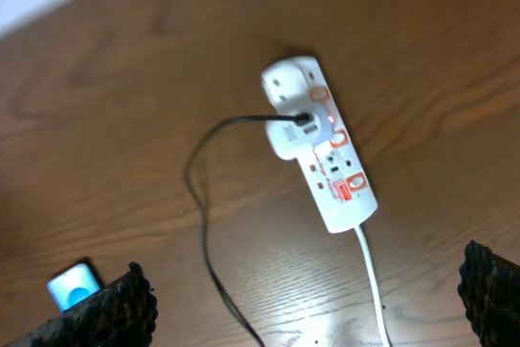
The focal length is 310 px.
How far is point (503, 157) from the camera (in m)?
0.36
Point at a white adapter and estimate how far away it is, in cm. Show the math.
Position in the image: (314, 143)
Edges: (277, 62), (348, 230)
Apparent size = √((348 - 277)² + (230 - 62)²) = 182 px
True size ≈ 21.0 cm
Distance = focal length · true size / apparent size = 310 · 21.0 / 182 = 35.8 cm
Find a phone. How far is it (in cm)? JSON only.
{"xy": [74, 284], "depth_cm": 43.5}
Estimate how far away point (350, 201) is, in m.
0.36
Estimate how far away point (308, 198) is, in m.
0.39
